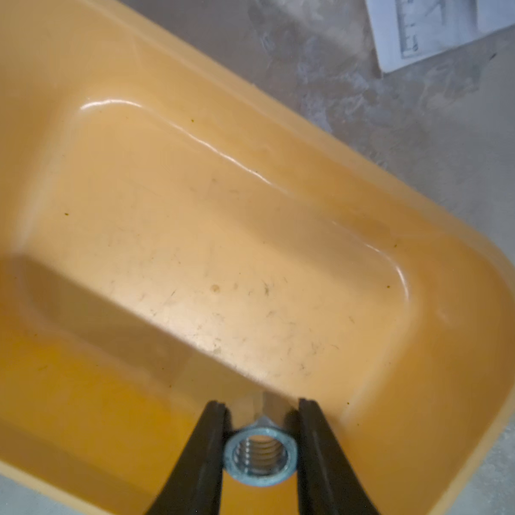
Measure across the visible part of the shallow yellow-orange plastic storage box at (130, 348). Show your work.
Physical size ≈ 16.6 cm
Edge pixels: (42, 491), (280, 105)
Apparent size = √((280 − 42)² + (491 − 105)²) = 453 px
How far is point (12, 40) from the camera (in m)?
0.107
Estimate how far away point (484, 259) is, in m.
0.107
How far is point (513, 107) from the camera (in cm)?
16.0
